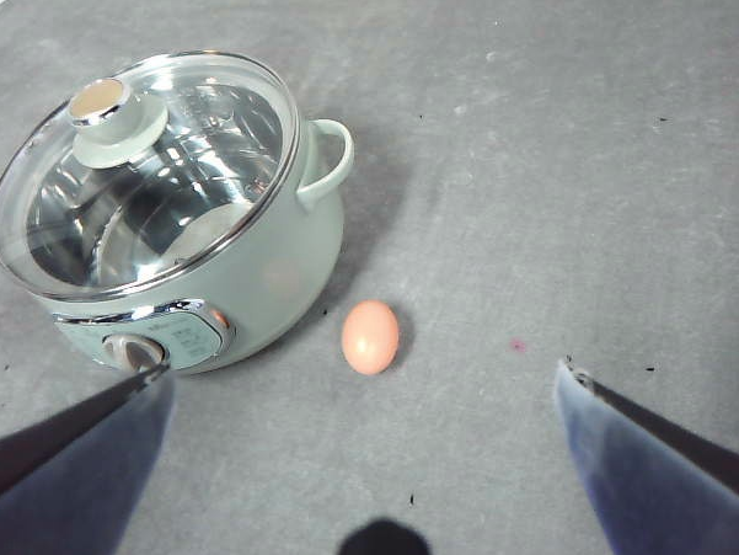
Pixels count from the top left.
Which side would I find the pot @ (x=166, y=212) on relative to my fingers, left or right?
left
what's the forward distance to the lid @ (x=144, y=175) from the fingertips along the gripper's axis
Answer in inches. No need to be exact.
14 in
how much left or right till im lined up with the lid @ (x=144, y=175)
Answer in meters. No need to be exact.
0.20 m left
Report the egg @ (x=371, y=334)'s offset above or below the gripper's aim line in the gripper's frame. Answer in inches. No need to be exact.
5 in down
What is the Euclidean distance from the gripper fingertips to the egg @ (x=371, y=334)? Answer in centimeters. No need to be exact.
27 cm
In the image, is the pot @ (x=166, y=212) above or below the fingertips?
above
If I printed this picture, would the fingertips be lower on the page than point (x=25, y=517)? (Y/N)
N
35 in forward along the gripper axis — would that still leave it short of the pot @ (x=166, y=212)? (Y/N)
N
